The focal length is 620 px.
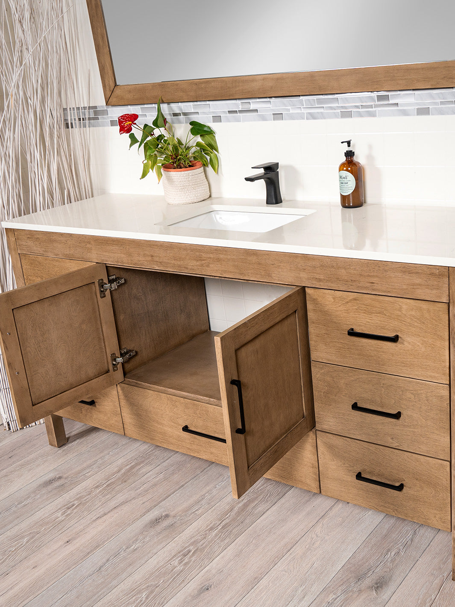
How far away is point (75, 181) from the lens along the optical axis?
2850mm

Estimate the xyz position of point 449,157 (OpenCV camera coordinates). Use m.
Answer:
(0.70, -0.46, 1.96)

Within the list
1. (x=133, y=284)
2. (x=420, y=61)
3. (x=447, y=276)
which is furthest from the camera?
(x=133, y=284)

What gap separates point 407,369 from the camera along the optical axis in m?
1.67

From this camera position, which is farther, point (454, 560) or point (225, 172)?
point (225, 172)

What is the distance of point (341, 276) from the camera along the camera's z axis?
1.69 metres

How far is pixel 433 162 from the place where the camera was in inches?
78.5

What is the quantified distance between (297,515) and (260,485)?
22 cm

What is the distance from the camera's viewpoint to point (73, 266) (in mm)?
2367

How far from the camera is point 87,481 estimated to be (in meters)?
2.35

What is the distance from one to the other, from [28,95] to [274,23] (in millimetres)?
1078

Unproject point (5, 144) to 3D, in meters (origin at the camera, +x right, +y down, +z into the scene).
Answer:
(-0.90, -0.64, 2.54)

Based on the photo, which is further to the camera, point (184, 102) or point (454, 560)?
point (184, 102)

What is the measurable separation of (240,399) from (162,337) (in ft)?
3.46

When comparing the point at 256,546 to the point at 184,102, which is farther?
the point at 184,102

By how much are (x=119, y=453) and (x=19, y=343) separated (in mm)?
694

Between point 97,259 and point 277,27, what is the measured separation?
3.36ft

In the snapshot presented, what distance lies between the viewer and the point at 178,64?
2465 mm

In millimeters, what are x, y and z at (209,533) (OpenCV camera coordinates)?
(-56, 732, 1991)

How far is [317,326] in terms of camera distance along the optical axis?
1.81m

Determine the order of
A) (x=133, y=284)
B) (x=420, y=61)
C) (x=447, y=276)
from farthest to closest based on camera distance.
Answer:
(x=133, y=284) > (x=420, y=61) > (x=447, y=276)

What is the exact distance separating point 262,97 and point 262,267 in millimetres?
778

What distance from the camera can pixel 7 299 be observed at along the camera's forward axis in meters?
2.00
